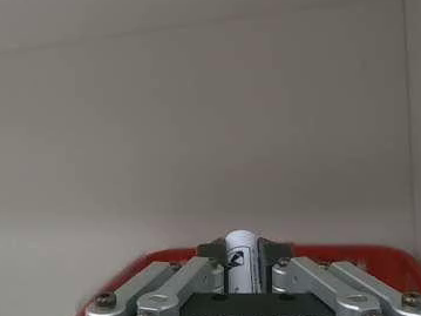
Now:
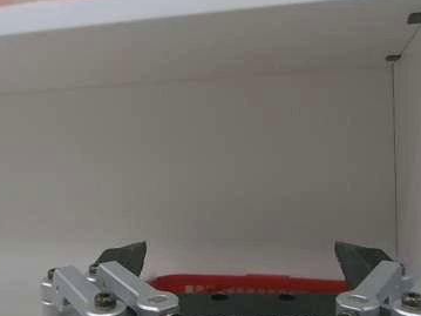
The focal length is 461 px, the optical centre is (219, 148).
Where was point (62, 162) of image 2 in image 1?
[30, 133]
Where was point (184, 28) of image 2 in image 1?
out of view
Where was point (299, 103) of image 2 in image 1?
[295, 47]
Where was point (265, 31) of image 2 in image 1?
out of view
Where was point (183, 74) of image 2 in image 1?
[155, 22]
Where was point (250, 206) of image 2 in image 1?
[245, 168]
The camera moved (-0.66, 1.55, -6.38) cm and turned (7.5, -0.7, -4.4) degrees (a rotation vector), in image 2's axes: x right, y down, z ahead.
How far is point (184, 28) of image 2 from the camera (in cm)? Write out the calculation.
Match in image 1: out of view, so can't triangulate
Estimated depth ≈ 28.2 cm
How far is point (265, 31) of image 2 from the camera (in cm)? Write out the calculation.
Match in image 1: out of view, so can't triangulate
Estimated depth ≈ 29.2 cm
